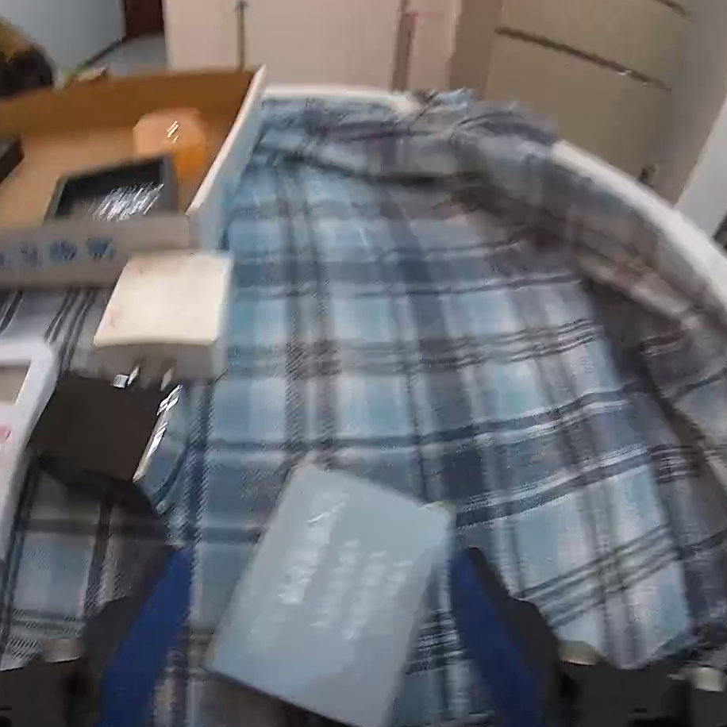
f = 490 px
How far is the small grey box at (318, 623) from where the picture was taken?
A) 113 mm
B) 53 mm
A) 113 mm
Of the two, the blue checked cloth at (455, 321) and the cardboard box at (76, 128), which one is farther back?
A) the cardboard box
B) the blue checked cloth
A) the cardboard box
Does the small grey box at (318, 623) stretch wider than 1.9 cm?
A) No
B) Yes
B) Yes
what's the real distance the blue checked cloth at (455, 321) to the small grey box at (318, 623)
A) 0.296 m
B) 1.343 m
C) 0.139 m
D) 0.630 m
C) 0.139 m
